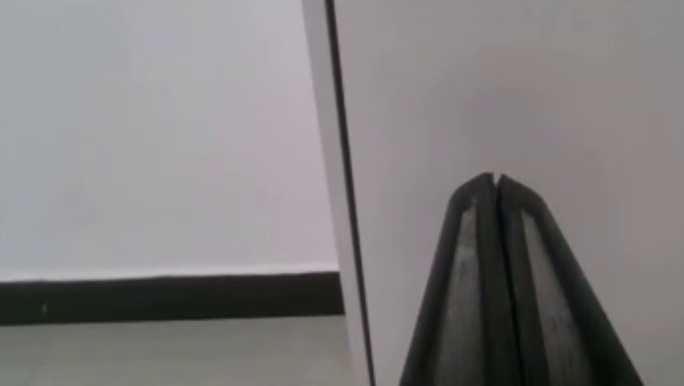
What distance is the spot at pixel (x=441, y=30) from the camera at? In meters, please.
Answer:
0.274 meters
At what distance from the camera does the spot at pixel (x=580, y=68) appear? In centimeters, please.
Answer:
28.3 centimeters
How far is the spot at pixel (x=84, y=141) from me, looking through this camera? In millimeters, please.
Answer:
707 millimeters
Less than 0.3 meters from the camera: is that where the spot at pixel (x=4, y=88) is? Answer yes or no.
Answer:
No
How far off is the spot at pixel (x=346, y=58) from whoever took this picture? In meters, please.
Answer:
0.282 meters
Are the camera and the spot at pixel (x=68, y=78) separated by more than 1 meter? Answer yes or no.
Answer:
No
